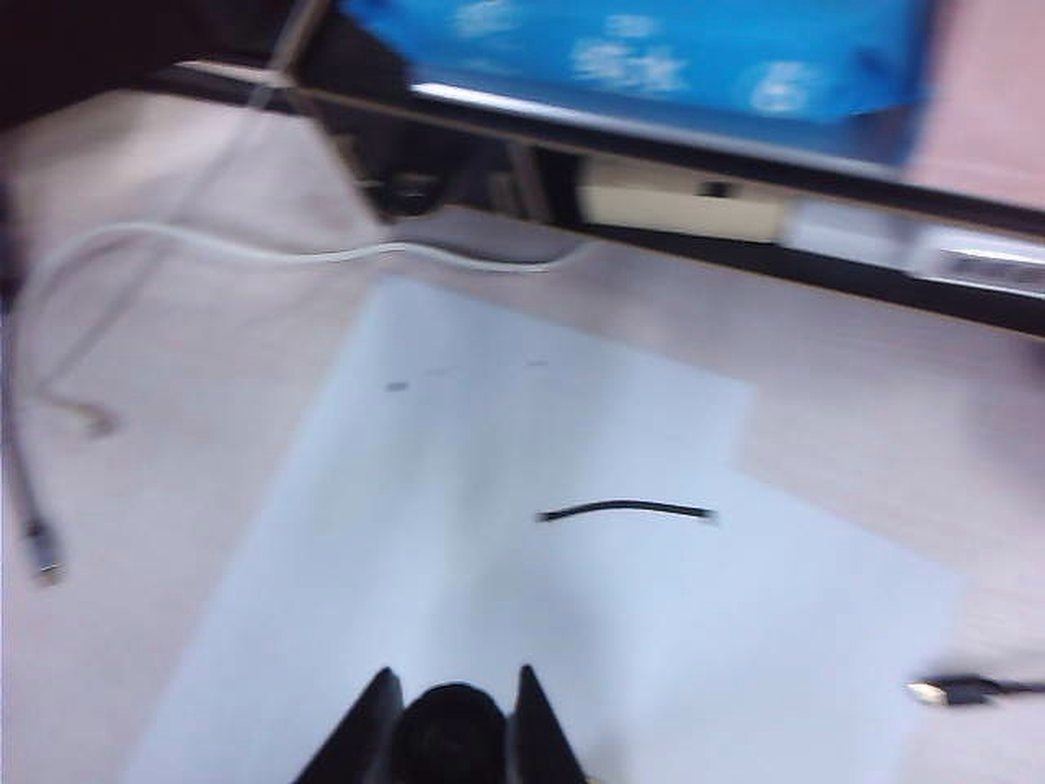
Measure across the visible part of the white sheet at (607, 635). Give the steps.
True size ≈ 30.9 cm
Edges: (254, 526), (908, 729)
Size in pixels = sqrt((908 - 254)^2 + (729 - 526)^2) = 685 px
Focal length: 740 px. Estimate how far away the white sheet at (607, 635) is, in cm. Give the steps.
Depth = focal length * true size / size in pixels = 740 * 30.9 / 685 = 33.4 cm
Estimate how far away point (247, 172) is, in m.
0.461
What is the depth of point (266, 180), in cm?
45.7
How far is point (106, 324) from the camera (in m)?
0.437
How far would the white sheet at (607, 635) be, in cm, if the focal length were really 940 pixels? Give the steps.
Depth = focal length * true size / size in pixels = 940 * 30.9 / 685 = 42.4 cm
